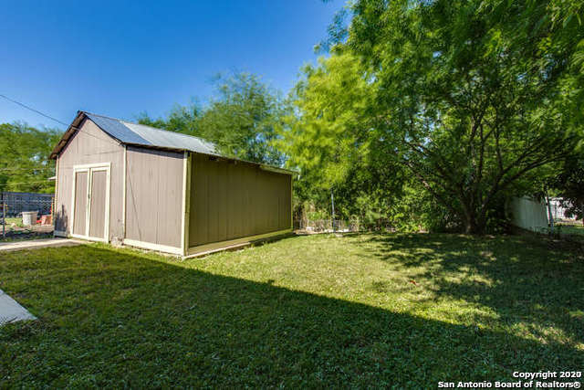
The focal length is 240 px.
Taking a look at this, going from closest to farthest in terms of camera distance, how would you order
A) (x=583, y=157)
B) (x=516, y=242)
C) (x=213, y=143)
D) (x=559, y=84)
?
1. (x=559, y=84)
2. (x=583, y=157)
3. (x=516, y=242)
4. (x=213, y=143)

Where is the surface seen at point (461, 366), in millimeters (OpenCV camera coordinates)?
(1317, 1335, 1839)

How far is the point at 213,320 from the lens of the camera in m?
2.59

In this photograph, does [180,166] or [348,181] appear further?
[348,181]

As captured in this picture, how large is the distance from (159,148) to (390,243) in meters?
6.90

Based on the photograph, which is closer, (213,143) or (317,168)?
(317,168)

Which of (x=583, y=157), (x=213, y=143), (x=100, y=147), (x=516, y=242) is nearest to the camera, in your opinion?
(x=583, y=157)

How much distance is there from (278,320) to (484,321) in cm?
220

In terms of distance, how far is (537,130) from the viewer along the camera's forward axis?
4.62 meters

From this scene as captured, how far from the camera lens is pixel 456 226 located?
8961mm

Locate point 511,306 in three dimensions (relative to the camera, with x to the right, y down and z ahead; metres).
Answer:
(2.66, 1.35, 2.87)

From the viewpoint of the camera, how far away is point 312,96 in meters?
7.86

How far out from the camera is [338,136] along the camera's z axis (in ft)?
20.9

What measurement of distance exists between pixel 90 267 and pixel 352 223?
29.3 feet

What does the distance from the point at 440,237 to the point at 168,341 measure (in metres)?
8.08

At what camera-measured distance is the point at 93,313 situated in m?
2.72

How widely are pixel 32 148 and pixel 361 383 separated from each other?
3652 centimetres

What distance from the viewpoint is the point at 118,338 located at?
2.24m

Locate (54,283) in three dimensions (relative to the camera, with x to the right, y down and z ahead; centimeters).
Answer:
(-367, 137, 365)

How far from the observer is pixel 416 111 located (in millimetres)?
4949

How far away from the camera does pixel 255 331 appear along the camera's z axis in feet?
7.78

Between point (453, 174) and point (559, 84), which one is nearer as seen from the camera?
point (559, 84)

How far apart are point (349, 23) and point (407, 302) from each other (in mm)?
5016
